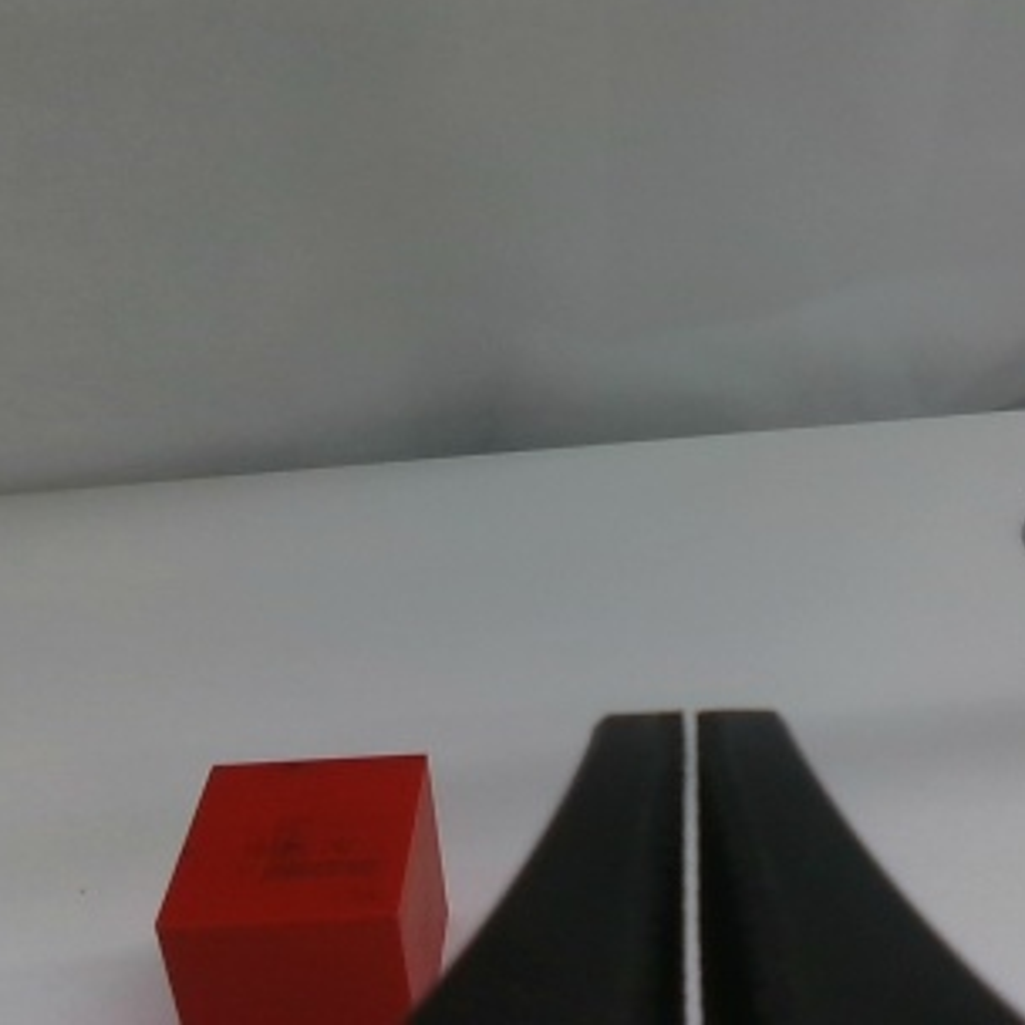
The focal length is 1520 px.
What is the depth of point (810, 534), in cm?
53.2
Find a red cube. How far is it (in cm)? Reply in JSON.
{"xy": [305, 888], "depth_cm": 32.0}
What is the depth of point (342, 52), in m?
0.543
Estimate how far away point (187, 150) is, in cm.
54.9
